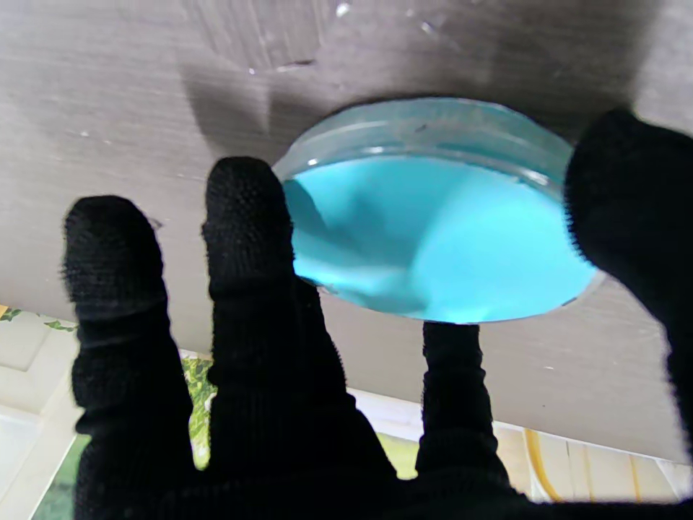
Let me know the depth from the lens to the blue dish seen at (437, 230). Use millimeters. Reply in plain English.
95 mm or so.
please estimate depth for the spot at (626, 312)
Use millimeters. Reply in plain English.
Approximately 142 mm.
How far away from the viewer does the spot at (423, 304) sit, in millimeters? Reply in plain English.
I'd estimate 119 mm.
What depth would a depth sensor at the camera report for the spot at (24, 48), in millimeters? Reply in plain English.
Around 88 mm.
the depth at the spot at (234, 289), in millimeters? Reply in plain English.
That's 81 mm.
